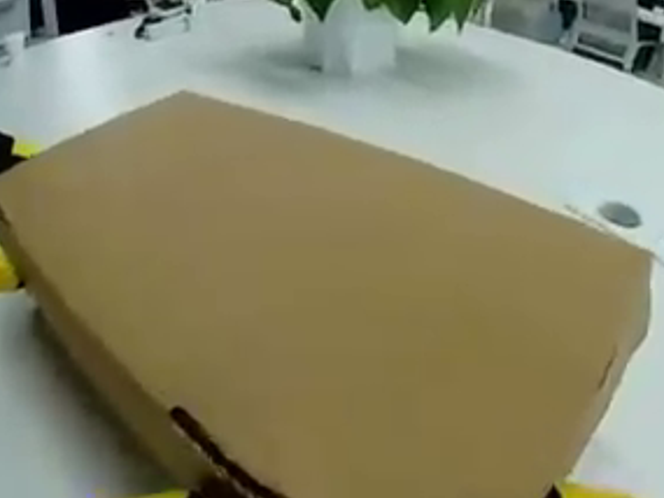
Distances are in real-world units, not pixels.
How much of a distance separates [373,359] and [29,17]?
2.47 m

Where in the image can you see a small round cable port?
[620,215]

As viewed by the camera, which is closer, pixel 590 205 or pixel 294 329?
pixel 294 329

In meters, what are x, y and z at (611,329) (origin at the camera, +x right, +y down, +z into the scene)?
(0.081, 0.023, 0.125)

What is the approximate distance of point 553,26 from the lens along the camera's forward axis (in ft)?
13.47

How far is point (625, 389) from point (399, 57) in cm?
66.6

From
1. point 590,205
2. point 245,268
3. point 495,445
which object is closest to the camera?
point 495,445

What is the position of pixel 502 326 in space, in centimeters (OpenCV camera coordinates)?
(4.6, 2.1, 12.7)

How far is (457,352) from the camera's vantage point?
0.395 feet

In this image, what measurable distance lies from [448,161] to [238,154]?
253 millimetres

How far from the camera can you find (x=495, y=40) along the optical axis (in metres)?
0.91

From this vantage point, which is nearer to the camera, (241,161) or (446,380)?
(446,380)

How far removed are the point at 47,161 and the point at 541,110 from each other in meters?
0.55

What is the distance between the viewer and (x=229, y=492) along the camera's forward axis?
0.10 meters

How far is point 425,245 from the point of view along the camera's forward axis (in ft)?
0.53

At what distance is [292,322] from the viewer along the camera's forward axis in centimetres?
13.3

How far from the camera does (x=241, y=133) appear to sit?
247 millimetres

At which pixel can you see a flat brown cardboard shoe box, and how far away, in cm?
[320, 324], 13.1 cm

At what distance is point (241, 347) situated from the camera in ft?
0.41
